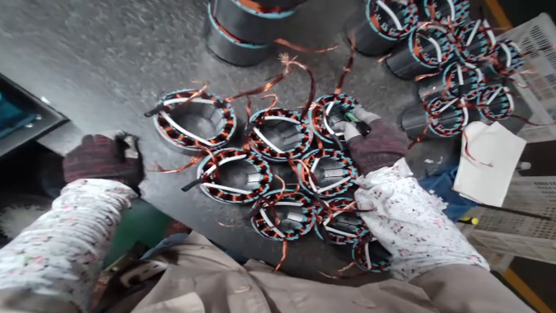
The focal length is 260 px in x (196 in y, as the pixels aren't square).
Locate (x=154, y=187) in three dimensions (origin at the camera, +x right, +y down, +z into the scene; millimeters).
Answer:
(-212, 74, 431)

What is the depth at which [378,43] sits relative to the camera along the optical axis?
0.616m

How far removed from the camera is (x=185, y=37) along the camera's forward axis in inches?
19.34

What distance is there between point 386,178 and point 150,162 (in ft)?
1.244

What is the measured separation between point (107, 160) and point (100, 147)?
25 millimetres

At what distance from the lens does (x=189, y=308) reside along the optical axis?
18.0cm

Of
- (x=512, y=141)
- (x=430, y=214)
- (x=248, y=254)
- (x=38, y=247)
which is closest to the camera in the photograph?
(x=38, y=247)

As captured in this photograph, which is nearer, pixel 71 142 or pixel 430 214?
pixel 430 214

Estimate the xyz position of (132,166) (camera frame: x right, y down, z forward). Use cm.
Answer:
(-21.7, 2.4, 38.3)

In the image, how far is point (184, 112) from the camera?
1.505 ft

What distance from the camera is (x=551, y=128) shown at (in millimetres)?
1259

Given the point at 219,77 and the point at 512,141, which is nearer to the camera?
the point at 219,77

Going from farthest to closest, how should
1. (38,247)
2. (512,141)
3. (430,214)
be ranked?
(512,141)
(430,214)
(38,247)

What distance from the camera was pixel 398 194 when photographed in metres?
0.359

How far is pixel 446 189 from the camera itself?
2.080 ft

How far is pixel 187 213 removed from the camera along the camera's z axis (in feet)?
1.429

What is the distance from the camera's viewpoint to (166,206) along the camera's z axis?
42.9 centimetres

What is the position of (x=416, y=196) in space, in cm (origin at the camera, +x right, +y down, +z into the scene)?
(19.2, 7.7, 35.3)

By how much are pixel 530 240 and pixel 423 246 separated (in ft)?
3.943

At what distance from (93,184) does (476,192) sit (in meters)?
0.777

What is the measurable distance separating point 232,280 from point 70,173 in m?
0.299

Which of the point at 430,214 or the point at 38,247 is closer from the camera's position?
the point at 38,247

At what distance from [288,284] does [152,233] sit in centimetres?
99.0
